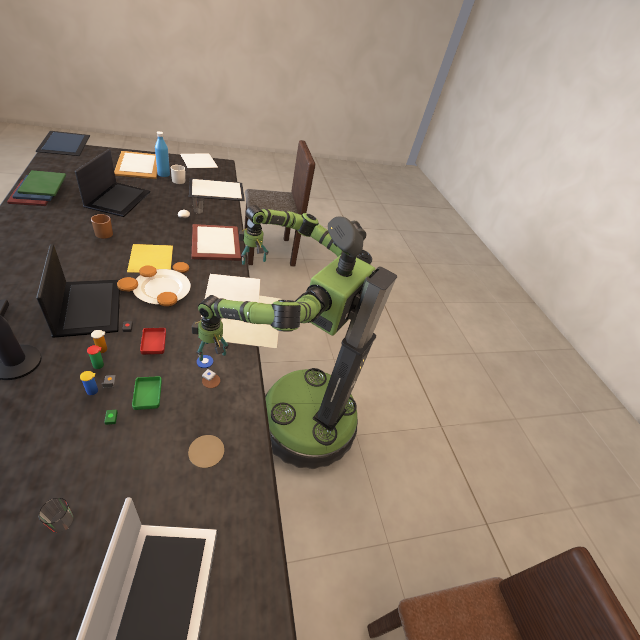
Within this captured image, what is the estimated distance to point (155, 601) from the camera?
100.4 centimetres

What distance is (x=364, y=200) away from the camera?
467.7cm

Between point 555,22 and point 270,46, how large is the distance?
9.429ft

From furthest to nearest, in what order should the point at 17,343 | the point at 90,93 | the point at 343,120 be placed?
the point at 343,120
the point at 90,93
the point at 17,343

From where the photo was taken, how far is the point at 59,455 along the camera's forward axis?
1229 millimetres

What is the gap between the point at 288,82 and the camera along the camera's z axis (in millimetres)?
4625

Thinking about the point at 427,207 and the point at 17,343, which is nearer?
the point at 17,343

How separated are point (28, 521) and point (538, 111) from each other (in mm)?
4750

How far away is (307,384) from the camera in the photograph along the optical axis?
2258 millimetres

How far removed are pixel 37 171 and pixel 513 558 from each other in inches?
136.29

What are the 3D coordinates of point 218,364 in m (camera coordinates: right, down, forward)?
(-0.425, 0.186, 1.600)

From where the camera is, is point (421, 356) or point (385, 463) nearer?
point (385, 463)

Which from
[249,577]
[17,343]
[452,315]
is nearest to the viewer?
[249,577]

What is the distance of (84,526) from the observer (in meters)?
1.11

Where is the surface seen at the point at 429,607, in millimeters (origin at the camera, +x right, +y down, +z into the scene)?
(390, 1024, 1362)

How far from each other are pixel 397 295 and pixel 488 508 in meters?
1.83

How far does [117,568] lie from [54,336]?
0.98 metres

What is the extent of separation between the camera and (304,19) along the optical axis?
4.22 meters

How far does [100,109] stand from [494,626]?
5.64 m

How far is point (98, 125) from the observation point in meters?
4.53

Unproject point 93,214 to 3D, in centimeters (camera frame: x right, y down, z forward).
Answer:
(-128.4, -59.8, 216.6)

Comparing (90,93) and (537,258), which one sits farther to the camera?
(90,93)

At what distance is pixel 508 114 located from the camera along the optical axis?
4.10 m
